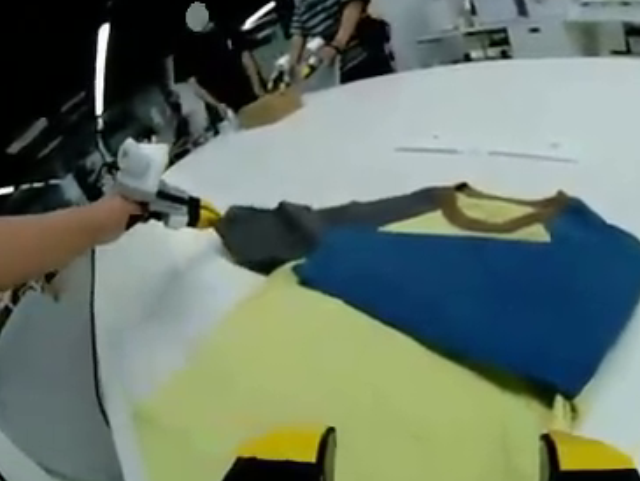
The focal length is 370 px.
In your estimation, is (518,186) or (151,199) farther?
(151,199)

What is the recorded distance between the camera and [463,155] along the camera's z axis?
46.3 cm

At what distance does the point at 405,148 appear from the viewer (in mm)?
569

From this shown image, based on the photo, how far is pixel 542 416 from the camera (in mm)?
152

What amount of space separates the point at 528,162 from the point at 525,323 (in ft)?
0.852

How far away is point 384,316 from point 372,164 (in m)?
0.345

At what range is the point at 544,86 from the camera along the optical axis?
58.1cm

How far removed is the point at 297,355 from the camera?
0.278 meters

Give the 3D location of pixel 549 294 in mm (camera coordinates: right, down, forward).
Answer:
(152, 36, 212)

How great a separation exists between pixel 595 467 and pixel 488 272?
215 mm

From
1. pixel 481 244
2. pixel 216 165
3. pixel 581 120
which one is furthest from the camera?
pixel 216 165

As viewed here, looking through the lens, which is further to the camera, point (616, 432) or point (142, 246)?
point (142, 246)

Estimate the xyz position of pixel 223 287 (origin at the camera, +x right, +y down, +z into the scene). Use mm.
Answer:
(-125, 57, 460)

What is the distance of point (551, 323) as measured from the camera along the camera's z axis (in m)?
0.192

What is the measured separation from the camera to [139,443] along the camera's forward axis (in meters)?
0.302

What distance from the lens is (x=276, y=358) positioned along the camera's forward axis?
287 millimetres

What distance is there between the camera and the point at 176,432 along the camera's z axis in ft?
0.928

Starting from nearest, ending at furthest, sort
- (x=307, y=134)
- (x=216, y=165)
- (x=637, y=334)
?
(x=637, y=334), (x=307, y=134), (x=216, y=165)

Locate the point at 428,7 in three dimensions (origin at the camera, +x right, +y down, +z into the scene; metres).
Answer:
(0.696, -1.786, 2.341)

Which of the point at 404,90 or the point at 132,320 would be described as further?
the point at 404,90

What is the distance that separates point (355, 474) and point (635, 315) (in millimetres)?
206

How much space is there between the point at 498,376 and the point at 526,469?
6.8 cm

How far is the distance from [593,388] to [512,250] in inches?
5.41
